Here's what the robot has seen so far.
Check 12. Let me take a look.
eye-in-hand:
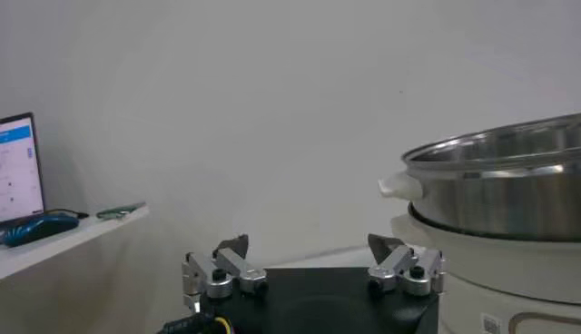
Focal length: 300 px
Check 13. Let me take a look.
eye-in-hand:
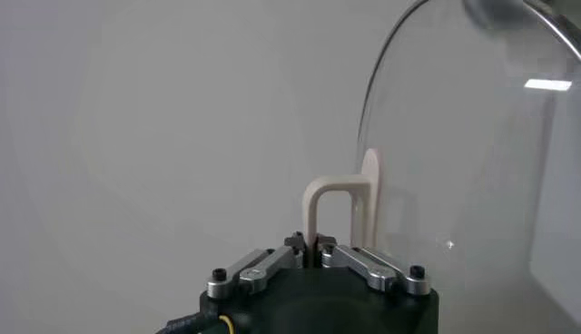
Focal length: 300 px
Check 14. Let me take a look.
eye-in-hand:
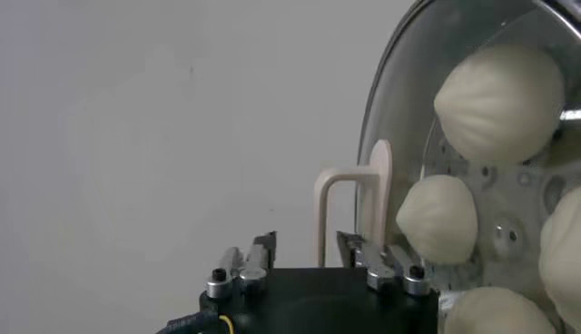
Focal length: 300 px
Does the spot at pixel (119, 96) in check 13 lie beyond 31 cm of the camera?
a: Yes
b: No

a: Yes

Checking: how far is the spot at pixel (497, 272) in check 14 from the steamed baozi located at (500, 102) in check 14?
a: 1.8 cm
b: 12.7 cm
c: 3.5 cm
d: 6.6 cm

b: 12.7 cm

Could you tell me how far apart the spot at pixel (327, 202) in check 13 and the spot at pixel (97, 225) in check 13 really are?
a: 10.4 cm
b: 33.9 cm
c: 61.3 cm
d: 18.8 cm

c: 61.3 cm

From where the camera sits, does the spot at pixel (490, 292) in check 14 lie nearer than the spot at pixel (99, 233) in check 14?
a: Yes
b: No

a: Yes

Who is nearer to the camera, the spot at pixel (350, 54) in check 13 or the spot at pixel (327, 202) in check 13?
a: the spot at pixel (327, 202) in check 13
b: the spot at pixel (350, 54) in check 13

b: the spot at pixel (350, 54) in check 13

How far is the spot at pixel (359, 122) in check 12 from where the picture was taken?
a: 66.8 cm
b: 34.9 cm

a: 66.8 cm

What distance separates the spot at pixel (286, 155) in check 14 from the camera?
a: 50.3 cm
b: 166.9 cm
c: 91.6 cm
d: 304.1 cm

a: 50.3 cm

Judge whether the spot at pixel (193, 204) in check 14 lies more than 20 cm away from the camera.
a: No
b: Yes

b: Yes

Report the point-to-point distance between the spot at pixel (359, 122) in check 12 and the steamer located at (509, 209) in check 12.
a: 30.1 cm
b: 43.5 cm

b: 43.5 cm

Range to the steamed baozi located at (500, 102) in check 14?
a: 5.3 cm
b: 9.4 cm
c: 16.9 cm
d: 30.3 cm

c: 16.9 cm

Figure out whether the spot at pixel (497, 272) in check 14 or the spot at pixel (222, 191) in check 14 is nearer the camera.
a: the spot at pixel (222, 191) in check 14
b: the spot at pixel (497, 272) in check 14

b: the spot at pixel (497, 272) in check 14

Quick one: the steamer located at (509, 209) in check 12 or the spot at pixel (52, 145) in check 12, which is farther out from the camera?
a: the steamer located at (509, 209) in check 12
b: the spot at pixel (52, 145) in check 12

b: the spot at pixel (52, 145) in check 12

